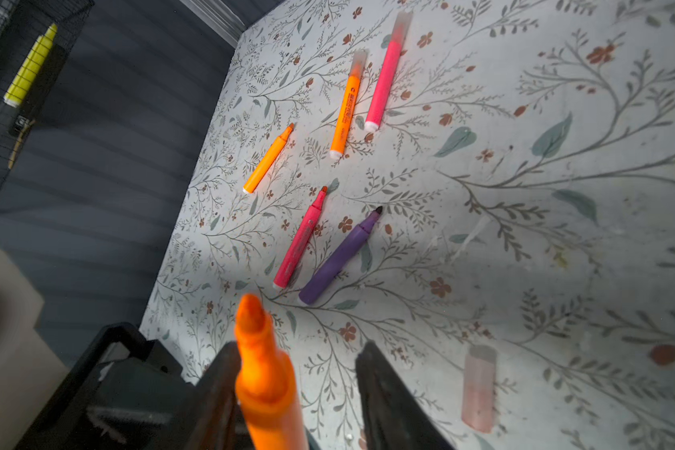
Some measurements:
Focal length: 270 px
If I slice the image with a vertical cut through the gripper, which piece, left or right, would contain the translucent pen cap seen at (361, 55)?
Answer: right
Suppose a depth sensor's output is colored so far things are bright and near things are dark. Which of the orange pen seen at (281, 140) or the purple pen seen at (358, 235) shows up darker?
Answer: the purple pen
